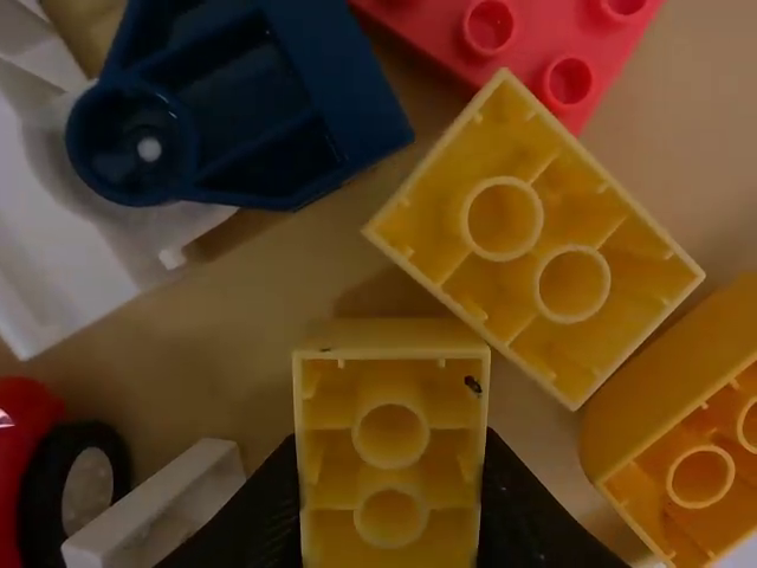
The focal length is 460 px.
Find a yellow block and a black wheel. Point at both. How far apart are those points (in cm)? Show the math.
Yellow block: at (392, 401), depth: about 7.2 cm
Black wheel: at (73, 475), depth: about 8.1 cm
Difference across the image: about 5.9 cm
Depth difference = 8.1 - 7.2 = 0.9 cm
Total distance = sqrt(difference across the image^2 + depth difference^2) = sqrt(5.9^2 + 0.9^2) = 6.0 cm
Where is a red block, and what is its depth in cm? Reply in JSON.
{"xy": [521, 47], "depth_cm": 7.7}
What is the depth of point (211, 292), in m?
0.09
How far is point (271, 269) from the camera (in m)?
0.09
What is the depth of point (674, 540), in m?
0.09
